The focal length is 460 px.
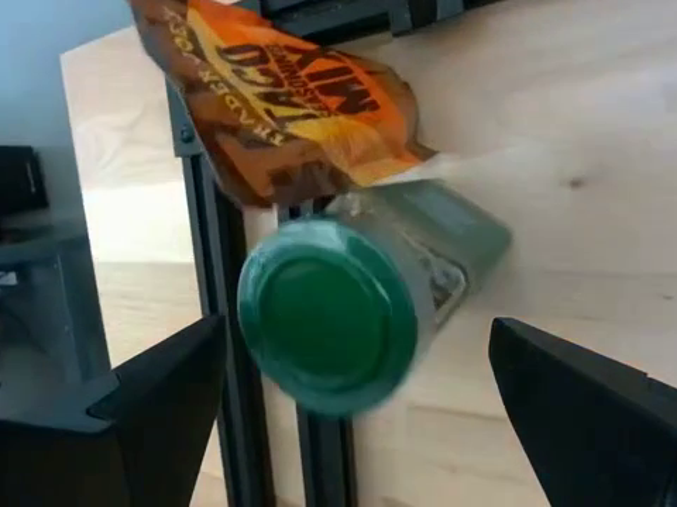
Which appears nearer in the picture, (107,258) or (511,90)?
(511,90)

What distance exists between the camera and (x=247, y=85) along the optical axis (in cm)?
12.0

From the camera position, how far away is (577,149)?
0.17 m

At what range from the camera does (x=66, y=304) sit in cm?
148.1

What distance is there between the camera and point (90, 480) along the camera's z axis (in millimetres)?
51

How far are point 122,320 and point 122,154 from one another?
0.11 metres

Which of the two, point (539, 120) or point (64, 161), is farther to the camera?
point (64, 161)

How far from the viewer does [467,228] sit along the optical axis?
0.539 feet

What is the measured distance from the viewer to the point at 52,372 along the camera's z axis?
166.2cm

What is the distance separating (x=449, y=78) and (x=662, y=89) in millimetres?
69

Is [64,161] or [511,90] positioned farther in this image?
[64,161]

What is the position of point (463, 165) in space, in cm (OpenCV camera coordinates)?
(4.9, -3.5, 18.5)

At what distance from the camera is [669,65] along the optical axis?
0.496ft

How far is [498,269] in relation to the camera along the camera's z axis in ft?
0.61

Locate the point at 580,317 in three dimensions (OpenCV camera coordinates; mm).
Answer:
(90, 24, 176)

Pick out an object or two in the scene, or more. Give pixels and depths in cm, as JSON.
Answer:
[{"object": "green-capped jar", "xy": [343, 310], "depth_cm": 9.4}, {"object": "orange packet", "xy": [279, 97], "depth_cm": 12.7}]

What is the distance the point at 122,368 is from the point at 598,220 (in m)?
0.16
